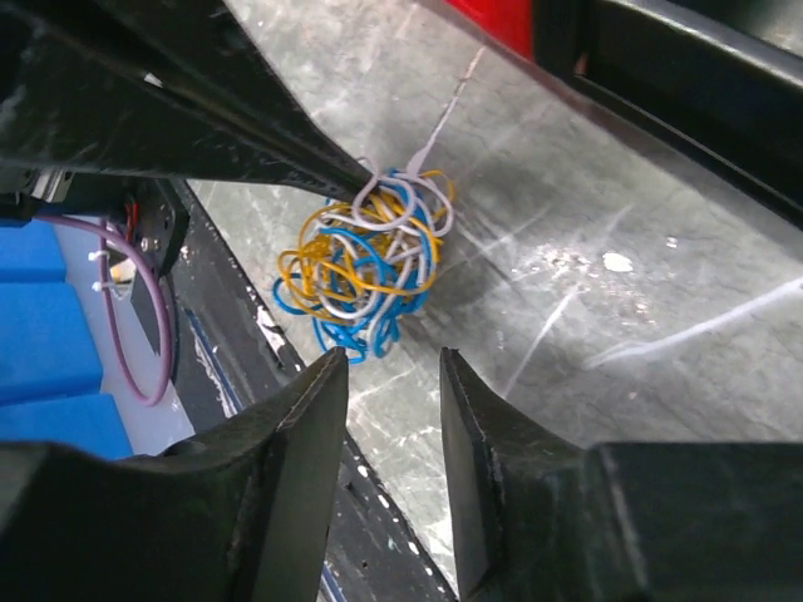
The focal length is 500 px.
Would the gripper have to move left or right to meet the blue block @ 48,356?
left
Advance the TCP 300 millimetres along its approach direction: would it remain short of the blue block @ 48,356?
no
